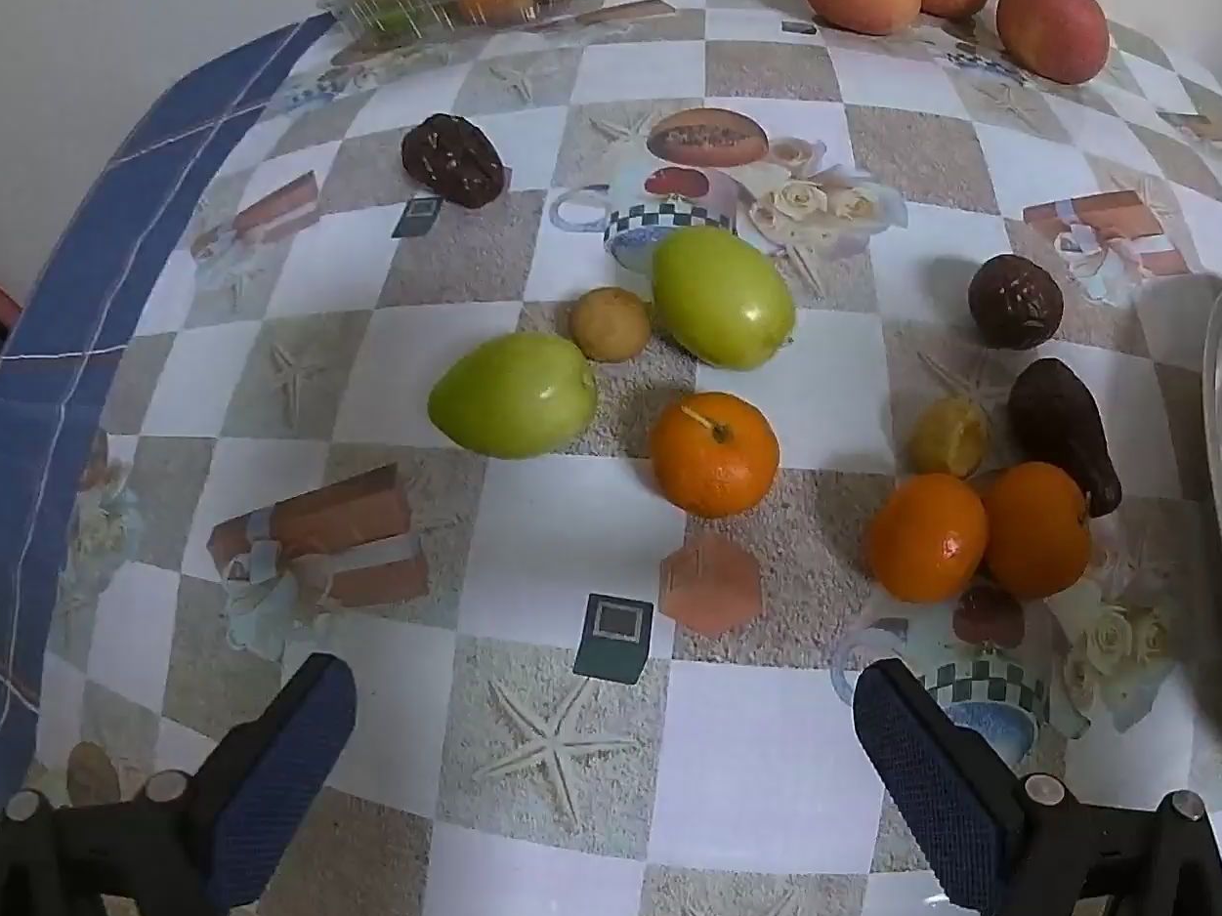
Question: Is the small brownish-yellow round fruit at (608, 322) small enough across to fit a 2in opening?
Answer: Yes

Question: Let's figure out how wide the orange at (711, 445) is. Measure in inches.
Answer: 1.4in

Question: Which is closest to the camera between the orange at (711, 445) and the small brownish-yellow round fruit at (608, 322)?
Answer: The orange

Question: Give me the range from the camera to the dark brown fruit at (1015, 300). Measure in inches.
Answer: 6.3in

